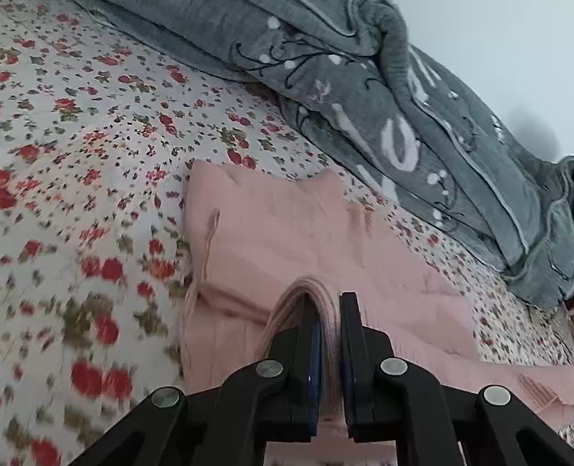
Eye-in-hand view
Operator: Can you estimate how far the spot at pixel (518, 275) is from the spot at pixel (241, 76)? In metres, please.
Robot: 0.713 metres.
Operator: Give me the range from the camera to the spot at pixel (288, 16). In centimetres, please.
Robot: 37.3 centimetres.
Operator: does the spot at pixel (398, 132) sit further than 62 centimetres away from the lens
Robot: No.
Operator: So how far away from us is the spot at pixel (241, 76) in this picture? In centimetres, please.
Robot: 46.4 centimetres.
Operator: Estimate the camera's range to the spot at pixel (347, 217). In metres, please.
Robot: 0.417 metres.
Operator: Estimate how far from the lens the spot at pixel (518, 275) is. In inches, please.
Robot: 25.0 inches.
